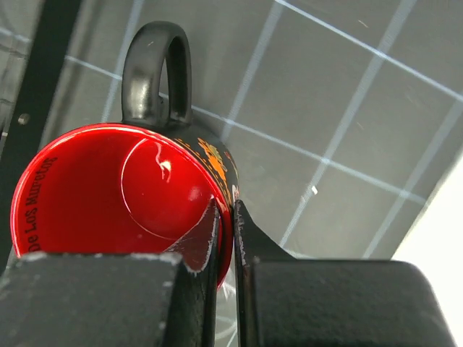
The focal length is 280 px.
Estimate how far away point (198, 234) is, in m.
0.098
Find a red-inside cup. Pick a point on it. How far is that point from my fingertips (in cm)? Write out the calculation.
Where the fingertips would meet: pixel (227, 207), depth ≈ 14.9 cm
Red-inside cup: pixel (110, 188), depth ≈ 17.6 cm
Ahead = object depth - fingertip depth = 17.6 - 14.9 = 2.7 cm
Right of the fingertips ≈ -7.4 cm
Down from the fingertips ≈ -0.9 cm
Straight-line distance = sqrt(ahead^2 + right^2 + down^2) = sqrt(2.7^2 + (-7.4)^2 + (-0.9)^2) = 7.9 cm
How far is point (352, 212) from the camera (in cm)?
30.6
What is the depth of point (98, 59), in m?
0.233
